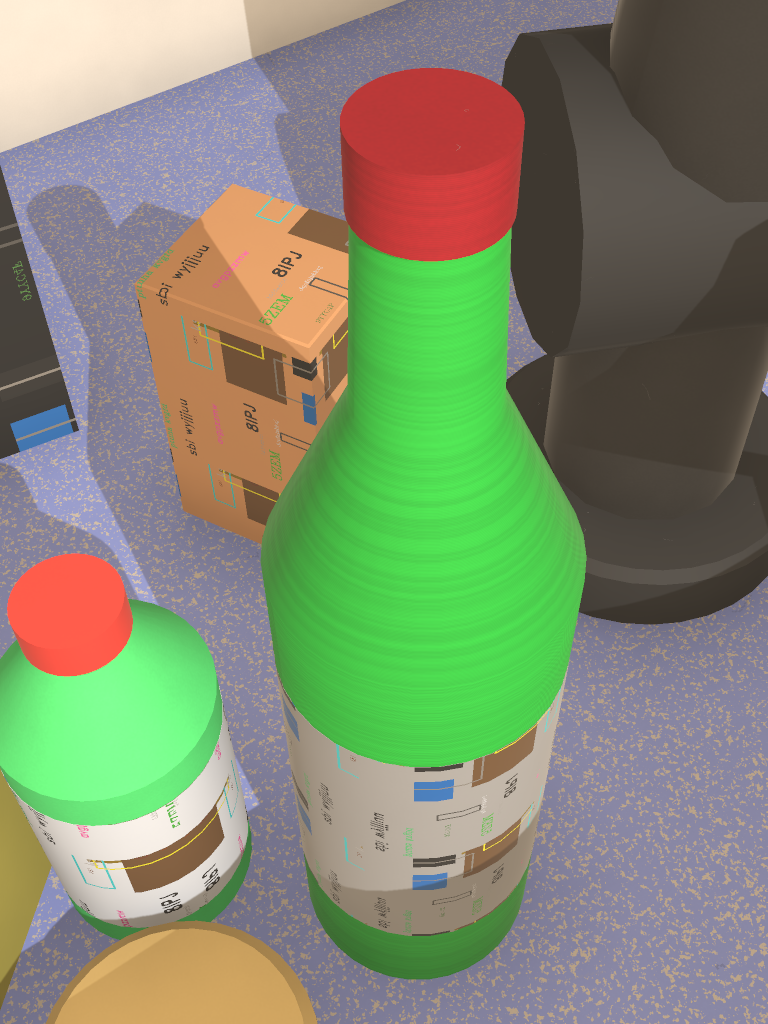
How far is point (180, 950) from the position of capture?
385 mm

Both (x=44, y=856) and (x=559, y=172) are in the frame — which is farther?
(x=44, y=856)

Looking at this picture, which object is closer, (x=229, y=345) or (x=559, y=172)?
(x=559, y=172)

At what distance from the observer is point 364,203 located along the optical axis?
204mm

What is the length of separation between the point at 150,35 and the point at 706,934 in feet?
1.848

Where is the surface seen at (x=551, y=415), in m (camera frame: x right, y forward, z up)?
(0.066, 0.495, 0.038)

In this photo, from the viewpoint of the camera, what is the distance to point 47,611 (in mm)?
320

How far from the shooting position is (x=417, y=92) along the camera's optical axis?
0.208m

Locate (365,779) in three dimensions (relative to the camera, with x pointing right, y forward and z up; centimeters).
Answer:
(-0.5, 30.7, -6.6)

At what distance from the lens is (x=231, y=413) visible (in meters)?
0.468

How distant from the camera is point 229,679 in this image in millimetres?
487

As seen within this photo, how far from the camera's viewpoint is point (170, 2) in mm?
709

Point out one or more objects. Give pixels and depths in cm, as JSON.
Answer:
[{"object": "box", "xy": [246, 349], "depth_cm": 43.5}]

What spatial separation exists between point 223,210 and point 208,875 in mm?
237

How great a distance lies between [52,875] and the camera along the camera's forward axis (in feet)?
1.435

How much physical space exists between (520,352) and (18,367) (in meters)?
0.231

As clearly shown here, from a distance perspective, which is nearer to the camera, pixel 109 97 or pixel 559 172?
pixel 559 172

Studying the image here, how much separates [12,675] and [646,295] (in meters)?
0.214
